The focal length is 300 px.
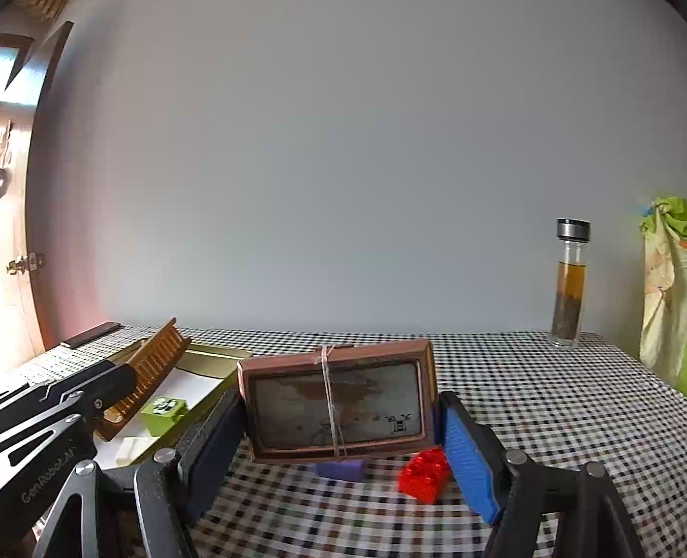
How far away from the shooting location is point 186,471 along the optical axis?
0.192 feet

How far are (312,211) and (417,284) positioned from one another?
0.713ft

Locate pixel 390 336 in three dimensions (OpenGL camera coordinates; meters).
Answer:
(0.081, -0.097, -0.503)

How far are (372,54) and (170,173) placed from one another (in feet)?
1.527

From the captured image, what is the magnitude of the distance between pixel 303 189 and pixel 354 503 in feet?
1.527

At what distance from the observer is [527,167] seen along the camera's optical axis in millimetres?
438

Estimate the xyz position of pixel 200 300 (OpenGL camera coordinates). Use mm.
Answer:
(-296, -39, -574)

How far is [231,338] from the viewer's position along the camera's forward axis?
50.6cm

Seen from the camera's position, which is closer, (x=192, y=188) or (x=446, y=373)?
(x=446, y=373)

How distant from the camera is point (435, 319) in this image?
50.7cm

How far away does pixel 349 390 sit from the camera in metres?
0.098

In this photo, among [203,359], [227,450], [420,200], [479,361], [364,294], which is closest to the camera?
[227,450]

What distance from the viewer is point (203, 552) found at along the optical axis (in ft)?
0.375

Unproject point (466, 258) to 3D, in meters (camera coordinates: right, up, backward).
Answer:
(0.207, 0.038, -0.483)

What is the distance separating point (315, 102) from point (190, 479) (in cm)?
55.8

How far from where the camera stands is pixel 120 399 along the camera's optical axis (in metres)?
0.122

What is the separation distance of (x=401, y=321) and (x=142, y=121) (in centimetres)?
73.8

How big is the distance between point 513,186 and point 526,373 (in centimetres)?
31.3

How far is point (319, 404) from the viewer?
9.8 centimetres

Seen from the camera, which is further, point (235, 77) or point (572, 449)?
point (235, 77)

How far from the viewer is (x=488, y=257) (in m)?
0.476

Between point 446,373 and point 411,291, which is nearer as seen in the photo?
point 446,373

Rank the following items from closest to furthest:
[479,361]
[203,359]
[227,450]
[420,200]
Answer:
1. [227,450]
2. [203,359]
3. [479,361]
4. [420,200]
